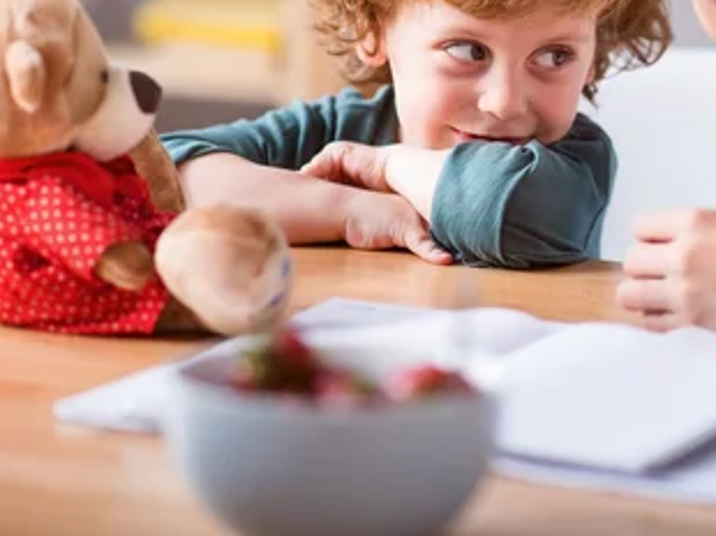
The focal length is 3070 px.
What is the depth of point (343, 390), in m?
1.38
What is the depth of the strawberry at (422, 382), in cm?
139.6
